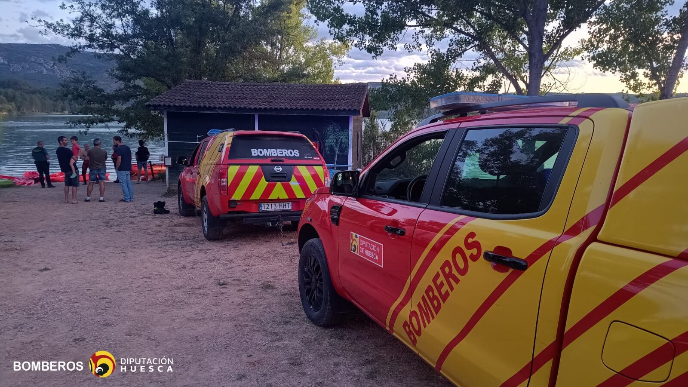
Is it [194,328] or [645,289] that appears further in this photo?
[194,328]

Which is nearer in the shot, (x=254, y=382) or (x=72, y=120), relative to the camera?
(x=254, y=382)

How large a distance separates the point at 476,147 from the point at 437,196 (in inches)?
14.0

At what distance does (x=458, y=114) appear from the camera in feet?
9.19

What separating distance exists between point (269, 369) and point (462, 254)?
1.88 meters

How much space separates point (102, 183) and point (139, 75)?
35.6 feet

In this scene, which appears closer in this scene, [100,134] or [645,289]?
[645,289]

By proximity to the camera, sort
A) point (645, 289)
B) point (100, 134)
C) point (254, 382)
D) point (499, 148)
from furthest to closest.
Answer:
point (100, 134)
point (254, 382)
point (499, 148)
point (645, 289)

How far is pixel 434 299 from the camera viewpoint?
236 centimetres

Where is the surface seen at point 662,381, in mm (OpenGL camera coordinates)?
(973, -575, -1307)

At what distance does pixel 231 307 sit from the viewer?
4.44 metres

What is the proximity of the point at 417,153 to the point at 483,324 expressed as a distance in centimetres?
405

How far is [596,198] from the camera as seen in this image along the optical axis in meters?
1.63

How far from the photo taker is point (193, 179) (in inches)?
340

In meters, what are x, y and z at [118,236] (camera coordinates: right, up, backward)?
(-4.15, -0.79, -7.86)

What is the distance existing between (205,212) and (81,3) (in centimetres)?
1982

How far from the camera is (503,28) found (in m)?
13.7

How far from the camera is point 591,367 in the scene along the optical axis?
1.51 m

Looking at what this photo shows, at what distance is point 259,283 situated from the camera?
5.24 meters

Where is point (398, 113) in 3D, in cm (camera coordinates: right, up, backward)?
(206, 303, -1617)

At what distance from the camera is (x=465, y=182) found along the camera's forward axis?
244 cm

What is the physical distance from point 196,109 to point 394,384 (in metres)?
13.6

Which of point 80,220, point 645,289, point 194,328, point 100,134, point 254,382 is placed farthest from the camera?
point 100,134
